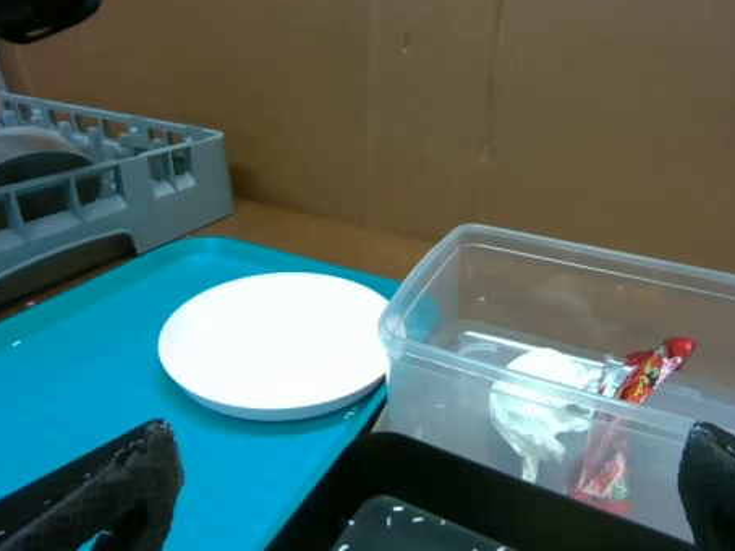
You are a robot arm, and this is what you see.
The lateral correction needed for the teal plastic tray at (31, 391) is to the left.
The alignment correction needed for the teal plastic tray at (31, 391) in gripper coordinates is 27.6 cm to the left and 16.3 cm down.
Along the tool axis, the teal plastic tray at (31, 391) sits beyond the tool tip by 21.6 cm.
